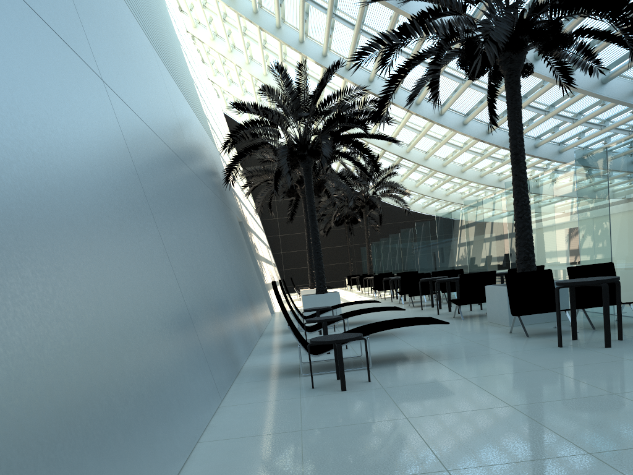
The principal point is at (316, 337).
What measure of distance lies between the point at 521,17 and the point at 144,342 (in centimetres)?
773

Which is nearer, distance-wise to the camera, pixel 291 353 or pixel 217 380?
pixel 217 380

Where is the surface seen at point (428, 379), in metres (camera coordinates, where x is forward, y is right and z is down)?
(5.47, 1.14, 0.42)

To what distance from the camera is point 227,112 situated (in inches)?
1465

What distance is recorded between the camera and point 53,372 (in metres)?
2.34

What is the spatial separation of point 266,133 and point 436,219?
6225 mm

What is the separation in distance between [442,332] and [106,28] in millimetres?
6295

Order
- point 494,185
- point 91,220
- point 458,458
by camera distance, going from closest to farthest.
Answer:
point 458,458 < point 91,220 < point 494,185

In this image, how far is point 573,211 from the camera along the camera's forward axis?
9618mm

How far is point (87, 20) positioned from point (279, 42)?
57.4 feet

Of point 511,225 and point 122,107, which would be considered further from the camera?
point 511,225

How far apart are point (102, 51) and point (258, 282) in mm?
10412

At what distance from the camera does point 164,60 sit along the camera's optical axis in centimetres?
1119

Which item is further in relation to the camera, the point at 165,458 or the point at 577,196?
the point at 577,196

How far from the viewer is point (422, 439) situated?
3660 mm

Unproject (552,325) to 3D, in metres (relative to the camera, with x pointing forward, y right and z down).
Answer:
(8.37, 3.67, -0.20)

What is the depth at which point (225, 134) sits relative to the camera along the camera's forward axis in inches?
1126

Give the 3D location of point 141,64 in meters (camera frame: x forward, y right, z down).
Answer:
(7.87, -2.55, -3.99)

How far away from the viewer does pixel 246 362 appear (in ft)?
26.1

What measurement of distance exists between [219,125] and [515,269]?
1976cm

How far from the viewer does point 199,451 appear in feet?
12.9

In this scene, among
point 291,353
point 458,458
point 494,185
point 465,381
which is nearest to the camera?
point 458,458

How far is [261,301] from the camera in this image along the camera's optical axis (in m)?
14.6
